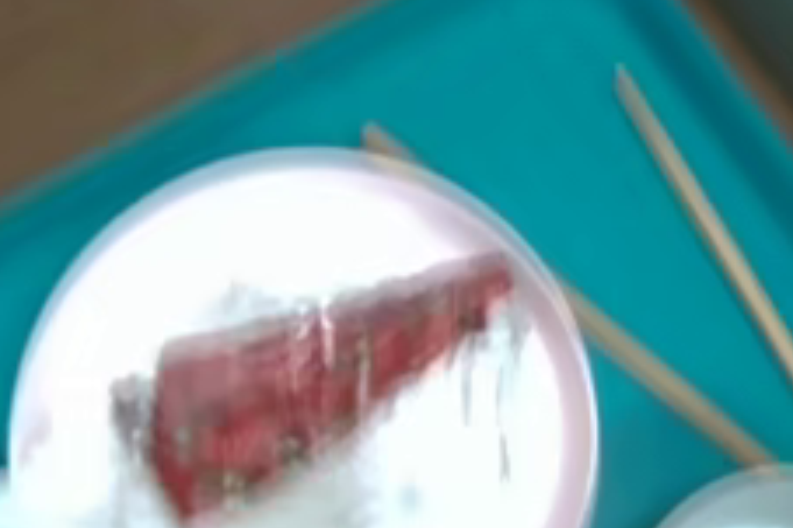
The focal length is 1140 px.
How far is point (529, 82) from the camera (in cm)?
43.0
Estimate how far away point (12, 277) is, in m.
0.39
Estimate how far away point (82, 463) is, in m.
0.36
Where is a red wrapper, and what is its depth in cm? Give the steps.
Pixel: (277, 382)
Edge pixels: (149, 439), (466, 341)
Apparent span = √((466 − 149)² + (439 − 341)²) = 332 px
Actual span ≈ 10.3 cm
Distance = focal length × actual span / apparent span = 1140 × 10.3 / 332 = 35.4 cm
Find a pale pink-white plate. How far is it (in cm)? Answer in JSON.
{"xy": [284, 222], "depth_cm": 39.2}
